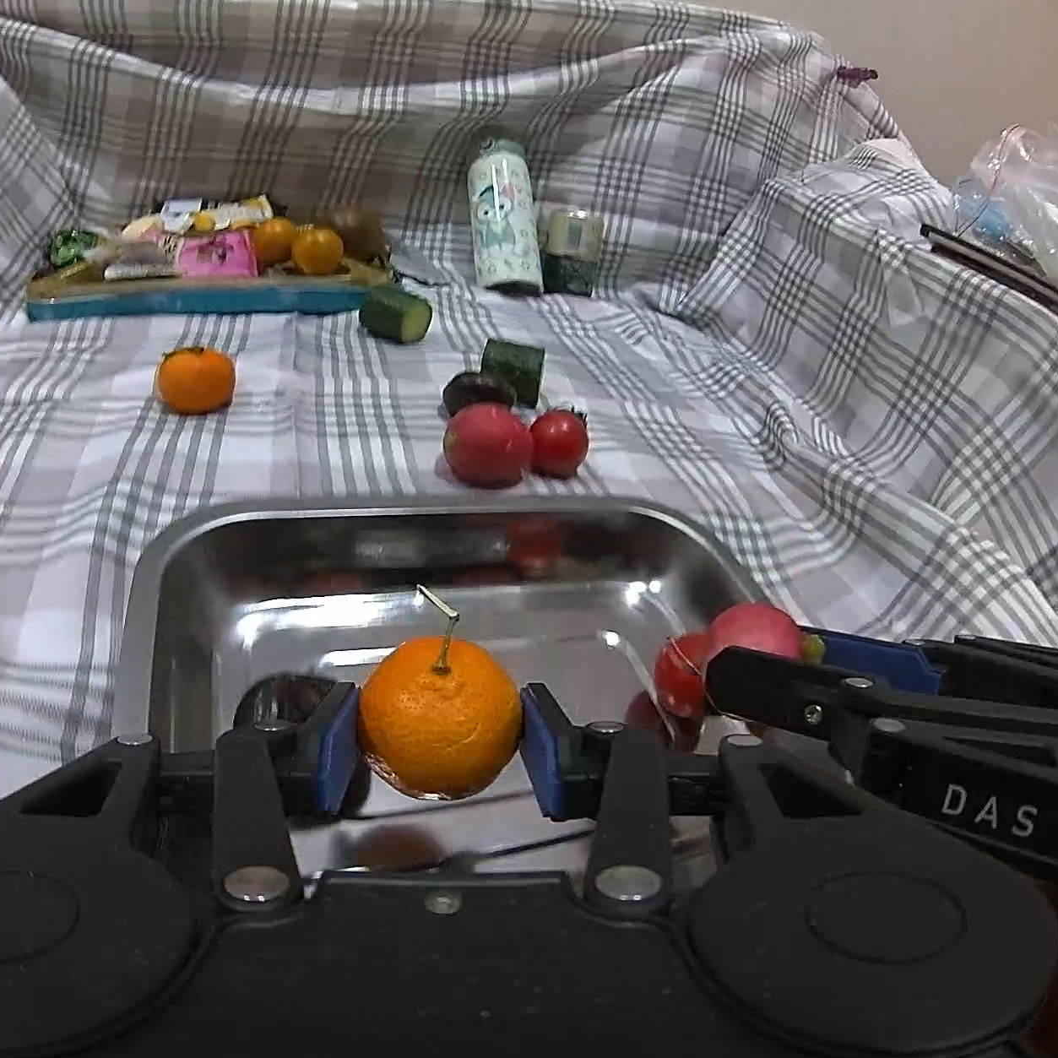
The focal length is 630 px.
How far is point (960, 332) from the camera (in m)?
0.32
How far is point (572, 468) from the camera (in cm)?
31.5
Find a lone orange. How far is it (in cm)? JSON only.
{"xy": [195, 381], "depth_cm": 30.0}
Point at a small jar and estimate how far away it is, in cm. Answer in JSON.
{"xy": [572, 250], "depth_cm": 57.0}
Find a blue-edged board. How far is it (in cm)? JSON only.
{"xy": [187, 301], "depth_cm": 40.4}
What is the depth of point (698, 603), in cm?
27.6
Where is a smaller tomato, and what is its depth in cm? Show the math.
Position in the image: (560, 442)
Endpoints: (558, 409), (558, 479)
Size in pixels = 479 − 409 = 70 px
Actual size ≈ 3.6 cm
Distance = focal length × actual size / size in pixels = 630 × 3.6 / 70 = 32.4 cm
